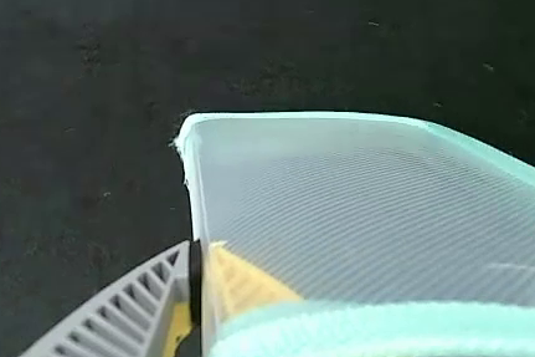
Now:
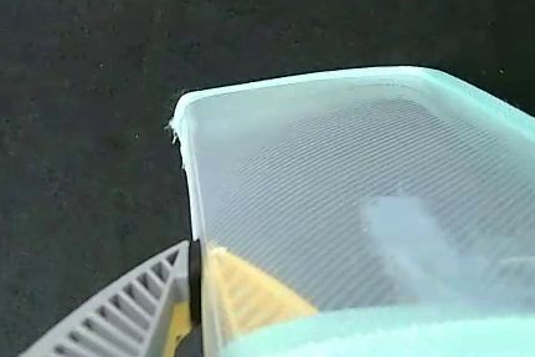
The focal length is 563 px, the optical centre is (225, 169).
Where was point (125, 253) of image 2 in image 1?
hidden
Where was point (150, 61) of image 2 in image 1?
[115, 122]
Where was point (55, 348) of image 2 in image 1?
on the gripper
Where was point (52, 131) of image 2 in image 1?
[27, 194]
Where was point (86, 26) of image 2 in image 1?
[52, 95]
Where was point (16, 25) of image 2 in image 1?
out of view
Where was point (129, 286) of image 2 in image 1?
on the gripper
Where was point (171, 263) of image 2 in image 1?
on the gripper
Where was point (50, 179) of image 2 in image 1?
[28, 240]
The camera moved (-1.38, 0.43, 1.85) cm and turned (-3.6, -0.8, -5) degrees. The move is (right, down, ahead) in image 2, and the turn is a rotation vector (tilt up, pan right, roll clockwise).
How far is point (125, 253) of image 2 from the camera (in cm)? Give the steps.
Match in image 1: hidden, so can't triangulate
Estimated depth ≈ 27.0 cm
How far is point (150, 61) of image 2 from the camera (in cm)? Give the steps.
Match in image 1: (115, 122)
Lens distortion: small
Without the rotation = (115, 122) rotated by (3.6, 0.8, 5) degrees = (128, 77)
Shift in x = 128 - 150 = -22 px
Pixels from centre = 128 - 225 = -97 px
Depth = (focal length * move right - pixels from centre * move ahead) / shift = (563 * (-1.38) - (-97) * 1.85) / (-22) = (-776.94 - (-179.45)) / (-22) = -597.49 / (-22) = 27.2 cm
